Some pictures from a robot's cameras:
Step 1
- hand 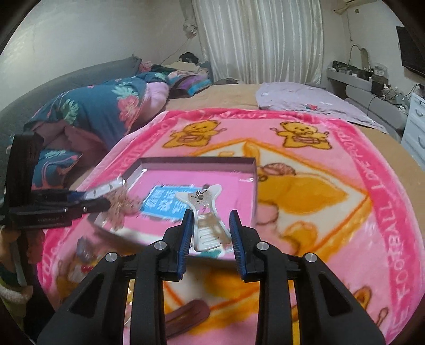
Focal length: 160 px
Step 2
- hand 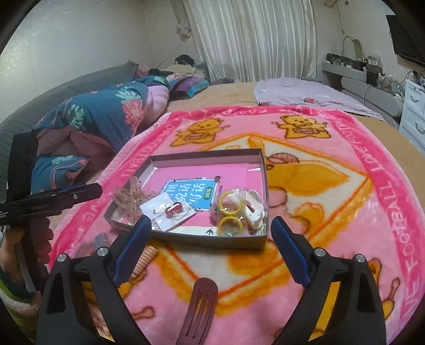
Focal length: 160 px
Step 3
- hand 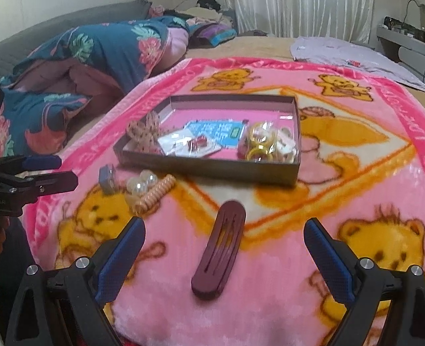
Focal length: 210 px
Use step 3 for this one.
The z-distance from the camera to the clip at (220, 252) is 19.6 centimeters.
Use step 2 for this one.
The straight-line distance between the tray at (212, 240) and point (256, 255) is 6.8 centimeters.
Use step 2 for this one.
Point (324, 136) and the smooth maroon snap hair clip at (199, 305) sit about 53.4 centimeters from each other.
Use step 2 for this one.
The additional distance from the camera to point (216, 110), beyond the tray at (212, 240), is 49.5 centimeters.
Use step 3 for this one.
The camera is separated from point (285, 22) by 198.9 centimeters.
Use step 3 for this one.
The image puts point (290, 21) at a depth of 195.2 centimeters.
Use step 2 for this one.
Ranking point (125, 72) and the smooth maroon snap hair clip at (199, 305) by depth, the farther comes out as point (125, 72).
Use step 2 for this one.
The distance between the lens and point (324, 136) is 41.4 centimeters.
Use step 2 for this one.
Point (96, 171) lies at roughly 57.4 centimeters from the camera.
